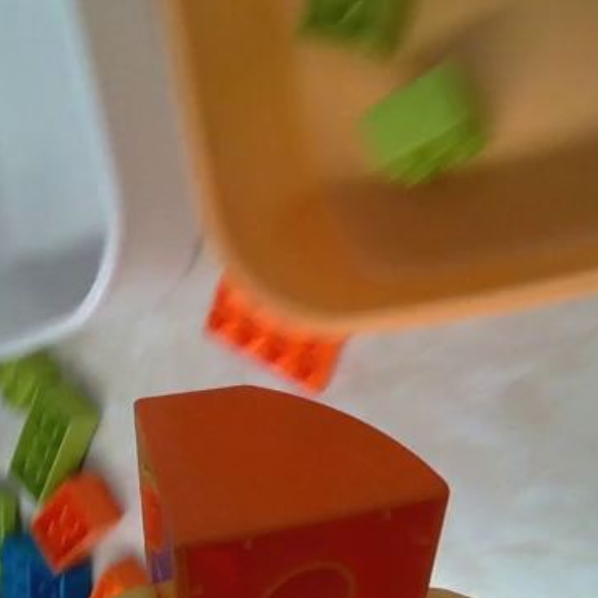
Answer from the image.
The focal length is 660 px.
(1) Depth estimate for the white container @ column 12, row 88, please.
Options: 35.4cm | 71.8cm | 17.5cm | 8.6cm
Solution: 35.4cm
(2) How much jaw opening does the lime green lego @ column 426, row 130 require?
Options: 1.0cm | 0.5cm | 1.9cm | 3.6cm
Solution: 3.6cm
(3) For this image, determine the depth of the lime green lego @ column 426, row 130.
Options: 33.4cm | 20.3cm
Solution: 20.3cm
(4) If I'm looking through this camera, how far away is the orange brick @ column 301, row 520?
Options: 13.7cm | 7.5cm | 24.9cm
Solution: 7.5cm
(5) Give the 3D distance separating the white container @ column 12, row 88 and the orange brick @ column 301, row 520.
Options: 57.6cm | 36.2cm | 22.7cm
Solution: 36.2cm
